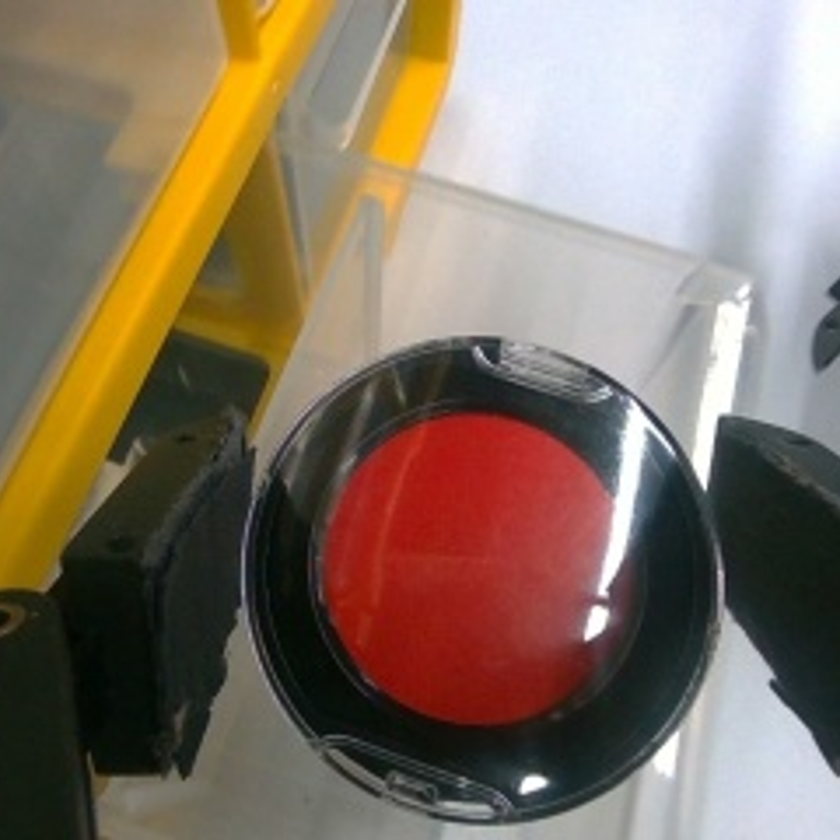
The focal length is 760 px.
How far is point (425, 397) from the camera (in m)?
0.092
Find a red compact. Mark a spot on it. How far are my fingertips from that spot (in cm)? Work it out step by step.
Where the fingertips would meet: at (478, 470), depth ≈ 11.4 cm
Red compact: at (481, 589), depth ≈ 8.5 cm
Forward = object depth - fingertip depth = 8.5 - 11.4 = -2.9 cm
Right of the fingertips ≈ -0.2 cm
Down from the fingertips ≈ 1.1 cm
Distance = sqrt(forward^2 + right^2 + down^2) = sqrt((-2.9)^2 + (-0.2)^2 + 1.1^2) = 3.1 cm
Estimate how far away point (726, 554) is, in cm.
9.1
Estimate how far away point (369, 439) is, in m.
0.090
